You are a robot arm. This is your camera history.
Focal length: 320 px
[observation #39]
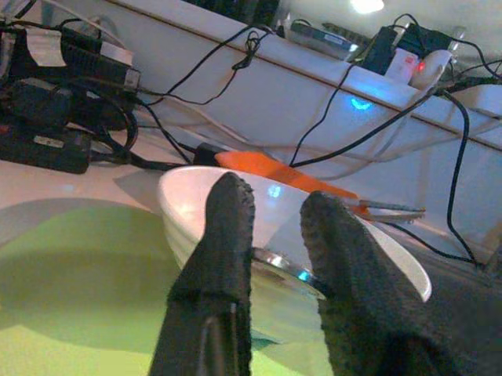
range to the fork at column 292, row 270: 0.075 m.
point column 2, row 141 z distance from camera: 0.287 m.
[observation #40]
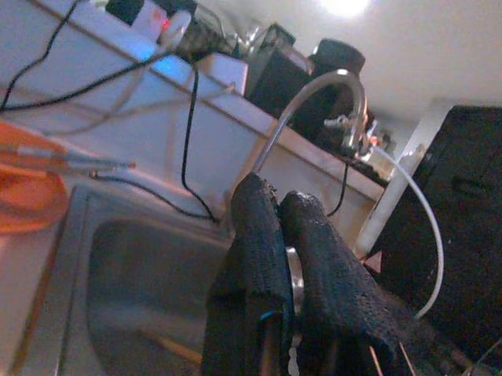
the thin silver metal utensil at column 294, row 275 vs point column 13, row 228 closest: The thin silver metal utensil at column 294, row 275.
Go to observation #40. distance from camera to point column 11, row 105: 0.422 m.
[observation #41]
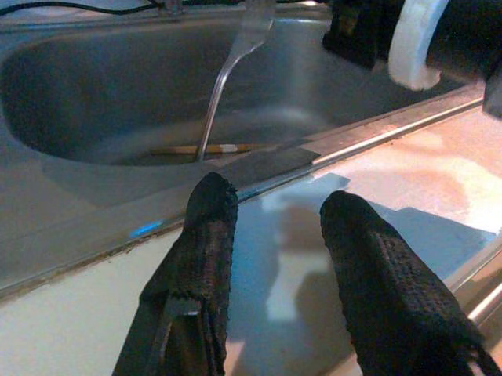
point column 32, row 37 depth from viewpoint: 0.354 m.
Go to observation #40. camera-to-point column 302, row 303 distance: 0.062 m.
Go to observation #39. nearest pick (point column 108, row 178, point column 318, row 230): Point column 318, row 230.
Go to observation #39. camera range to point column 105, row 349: 0.154 m.
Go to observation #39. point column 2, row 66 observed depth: 0.449 m.
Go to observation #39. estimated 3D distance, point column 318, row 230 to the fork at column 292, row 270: 0.016 m.
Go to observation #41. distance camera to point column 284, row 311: 0.094 m.
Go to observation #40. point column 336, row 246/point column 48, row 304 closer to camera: Point column 336, row 246.
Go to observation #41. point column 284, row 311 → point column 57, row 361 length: 0.060 m.
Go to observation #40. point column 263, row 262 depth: 0.065 m.
